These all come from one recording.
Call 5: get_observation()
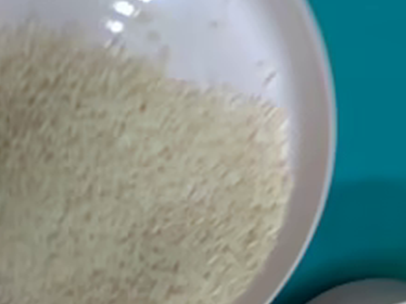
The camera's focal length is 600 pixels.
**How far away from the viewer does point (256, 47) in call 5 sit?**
The camera is 21.6 centimetres from point (256, 47) in call 5.

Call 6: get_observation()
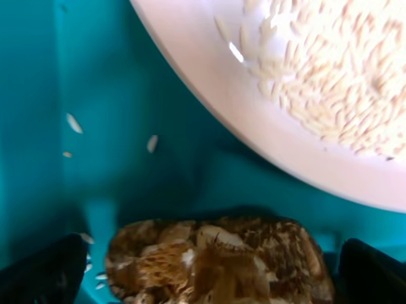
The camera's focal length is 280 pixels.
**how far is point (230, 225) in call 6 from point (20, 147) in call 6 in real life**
They're about 6.6 centimetres apart.

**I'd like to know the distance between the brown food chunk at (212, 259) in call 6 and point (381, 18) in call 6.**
~8.2 centimetres

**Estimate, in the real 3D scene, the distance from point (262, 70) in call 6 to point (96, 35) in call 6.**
Looks like 4.9 centimetres.

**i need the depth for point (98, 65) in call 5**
21.0 centimetres or so.

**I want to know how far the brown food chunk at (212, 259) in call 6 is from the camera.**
Looks like 8.1 centimetres.

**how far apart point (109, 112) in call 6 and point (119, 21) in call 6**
Roughly 2.7 centimetres in a straight line.

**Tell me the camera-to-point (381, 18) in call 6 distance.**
Point (381, 18) in call 6 sits about 7.1 centimetres away.

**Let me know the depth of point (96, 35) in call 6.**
Its depth is about 8.1 centimetres.

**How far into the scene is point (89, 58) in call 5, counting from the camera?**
It's roughly 20.9 centimetres from the lens.

